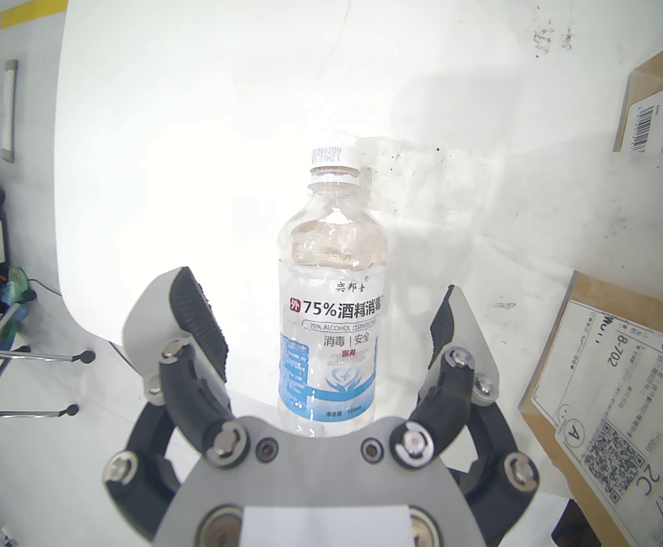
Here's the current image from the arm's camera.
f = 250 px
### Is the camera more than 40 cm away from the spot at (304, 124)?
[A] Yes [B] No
[B] No

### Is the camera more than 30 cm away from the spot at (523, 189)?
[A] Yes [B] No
[B] No

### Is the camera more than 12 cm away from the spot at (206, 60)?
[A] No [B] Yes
[B] Yes

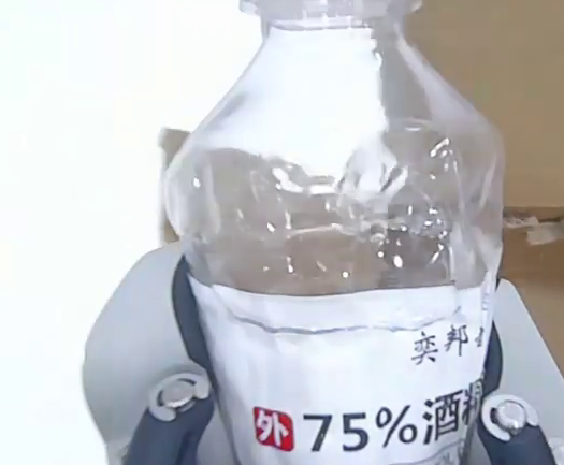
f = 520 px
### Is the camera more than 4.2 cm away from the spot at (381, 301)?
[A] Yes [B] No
[A] Yes

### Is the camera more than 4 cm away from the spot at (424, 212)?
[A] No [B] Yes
[B] Yes

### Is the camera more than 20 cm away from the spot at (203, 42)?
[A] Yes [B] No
[A] Yes

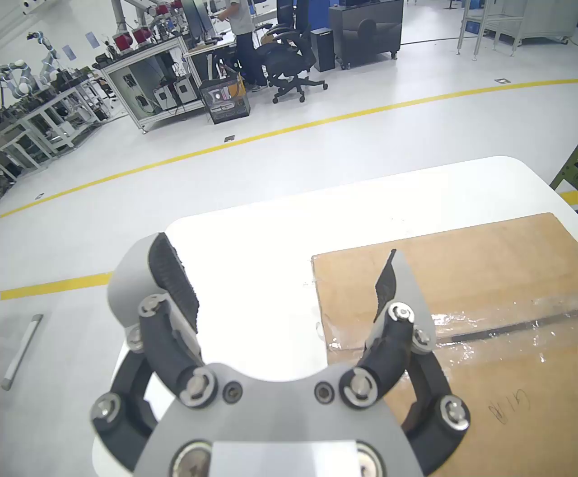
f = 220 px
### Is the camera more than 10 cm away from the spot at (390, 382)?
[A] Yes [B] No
[B] No

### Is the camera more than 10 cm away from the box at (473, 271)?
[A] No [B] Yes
[B] Yes

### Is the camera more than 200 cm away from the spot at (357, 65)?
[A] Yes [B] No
[A] Yes

